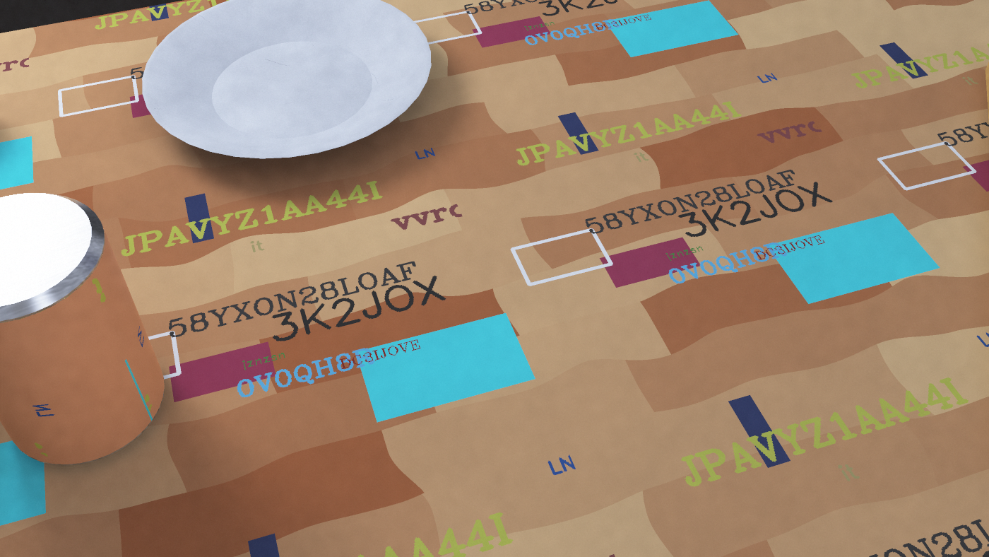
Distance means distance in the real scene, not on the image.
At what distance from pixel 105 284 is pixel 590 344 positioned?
23.4 cm

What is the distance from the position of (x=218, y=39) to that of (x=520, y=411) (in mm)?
357

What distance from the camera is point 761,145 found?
2.062 feet

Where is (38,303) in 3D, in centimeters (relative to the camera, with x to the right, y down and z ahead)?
(-17.9, 1.0, 40.2)

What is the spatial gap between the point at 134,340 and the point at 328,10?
0.33 m

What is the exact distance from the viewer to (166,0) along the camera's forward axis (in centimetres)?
96.4

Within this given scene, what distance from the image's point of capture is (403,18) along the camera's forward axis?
68.8 centimetres

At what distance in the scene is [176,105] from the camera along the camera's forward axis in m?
0.64

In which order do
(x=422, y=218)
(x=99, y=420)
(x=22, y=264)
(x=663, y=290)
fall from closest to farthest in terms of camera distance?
(x=22, y=264), (x=99, y=420), (x=663, y=290), (x=422, y=218)

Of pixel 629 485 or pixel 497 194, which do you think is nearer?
pixel 629 485

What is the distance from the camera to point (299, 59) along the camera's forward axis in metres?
0.69

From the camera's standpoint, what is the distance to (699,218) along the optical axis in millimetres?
586

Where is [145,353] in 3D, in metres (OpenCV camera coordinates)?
(-0.162, 0.034, 0.474)

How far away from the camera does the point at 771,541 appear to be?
0.45 metres

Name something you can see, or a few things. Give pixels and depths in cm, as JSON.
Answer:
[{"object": "plate", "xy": [285, 75], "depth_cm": 67.5}]

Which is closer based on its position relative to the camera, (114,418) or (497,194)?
(114,418)

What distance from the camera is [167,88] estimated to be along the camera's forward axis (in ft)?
2.12

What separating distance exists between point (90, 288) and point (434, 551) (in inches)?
7.17
